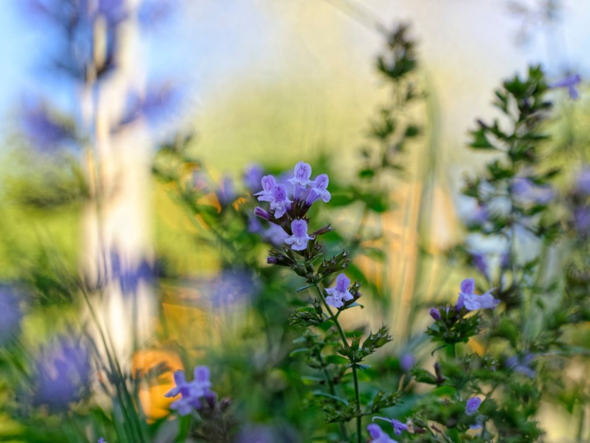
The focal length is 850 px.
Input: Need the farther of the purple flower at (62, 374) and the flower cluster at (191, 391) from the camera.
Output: the purple flower
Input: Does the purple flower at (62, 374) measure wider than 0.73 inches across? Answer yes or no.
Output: yes
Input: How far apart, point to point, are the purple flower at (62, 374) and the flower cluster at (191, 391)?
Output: 3.8 inches
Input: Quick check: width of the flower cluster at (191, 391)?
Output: 0.9 inches
